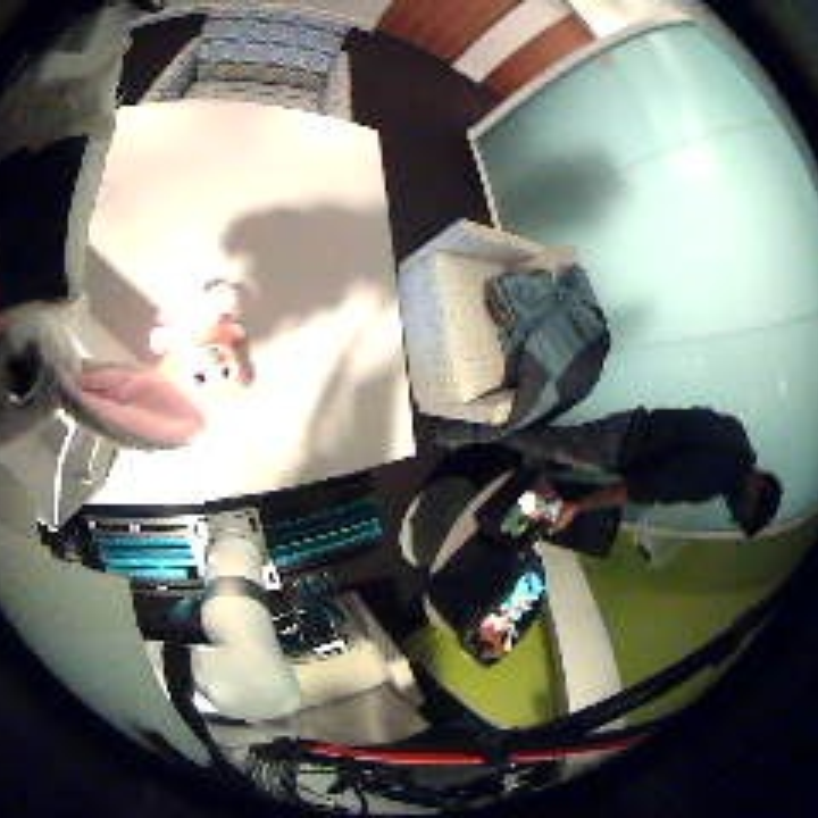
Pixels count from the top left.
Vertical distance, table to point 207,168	0.000 m
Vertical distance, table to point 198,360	0.064 m
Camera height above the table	0.433 m
